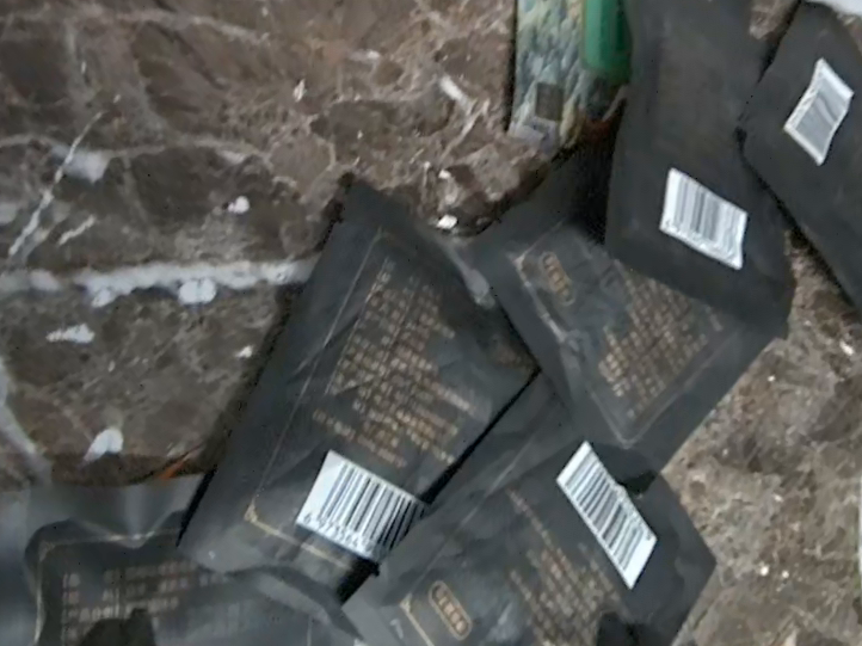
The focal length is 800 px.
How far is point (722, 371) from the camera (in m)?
0.232
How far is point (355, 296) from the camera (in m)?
0.193
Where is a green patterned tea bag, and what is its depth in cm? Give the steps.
Location: (559, 29)
Opposite edges: (514, 10), (624, 18)
Span in pixels = sqrt((624 - 514)^2 + (18 - 10)^2) = 110 px
Actual span: about 3.3 cm
Depth = focal length * actual span / span in pixels = 800 * 3.3 / 110 = 24.0 cm
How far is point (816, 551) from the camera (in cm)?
24.7
